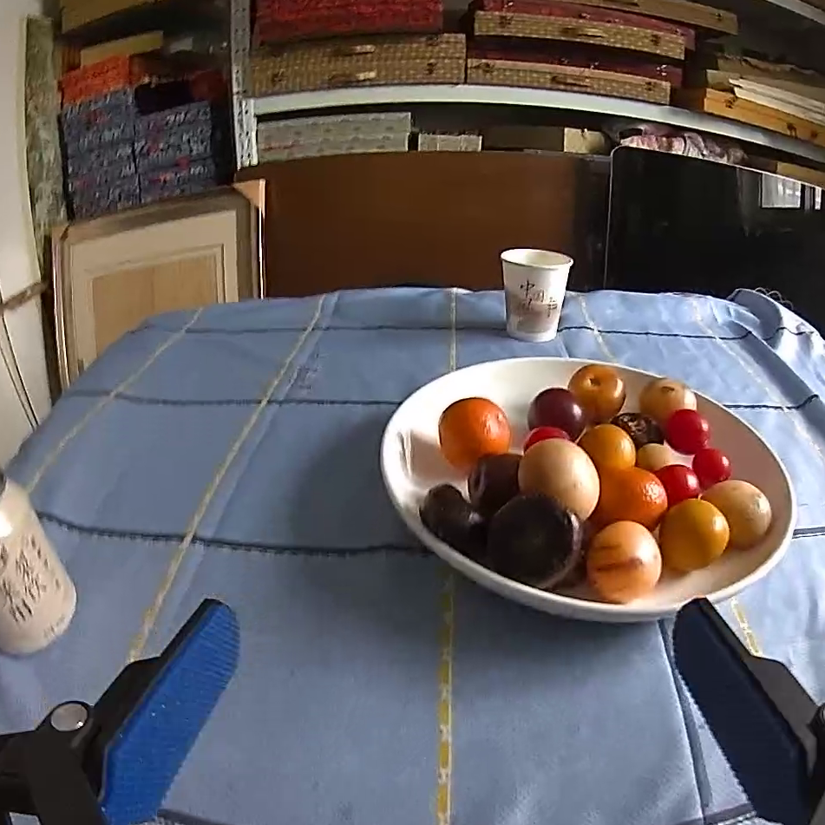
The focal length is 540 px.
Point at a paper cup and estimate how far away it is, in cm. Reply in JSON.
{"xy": [534, 294], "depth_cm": 50.3}
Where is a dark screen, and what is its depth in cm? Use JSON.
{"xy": [741, 233], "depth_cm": 116.3}
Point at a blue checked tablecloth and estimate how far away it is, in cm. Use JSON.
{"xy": [307, 494], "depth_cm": 32.9}
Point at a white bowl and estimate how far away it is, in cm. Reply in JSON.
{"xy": [758, 450], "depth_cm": 32.3}
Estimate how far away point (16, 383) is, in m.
1.089
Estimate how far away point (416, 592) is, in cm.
26.7
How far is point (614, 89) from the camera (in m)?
1.069
